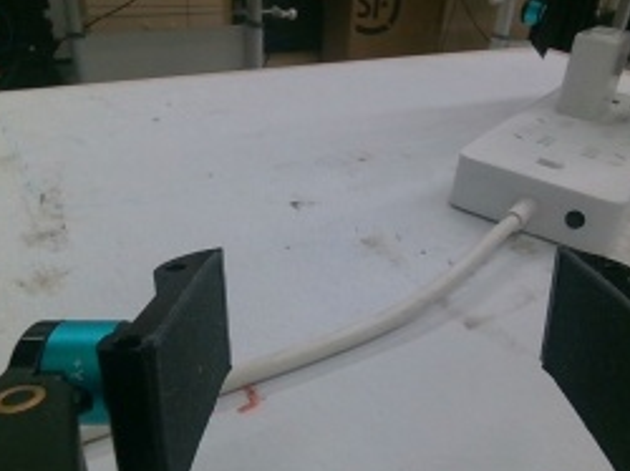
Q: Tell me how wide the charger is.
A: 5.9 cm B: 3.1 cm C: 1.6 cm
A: B: 3.1 cm
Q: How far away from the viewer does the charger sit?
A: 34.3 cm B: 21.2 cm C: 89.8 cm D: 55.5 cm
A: A: 34.3 cm
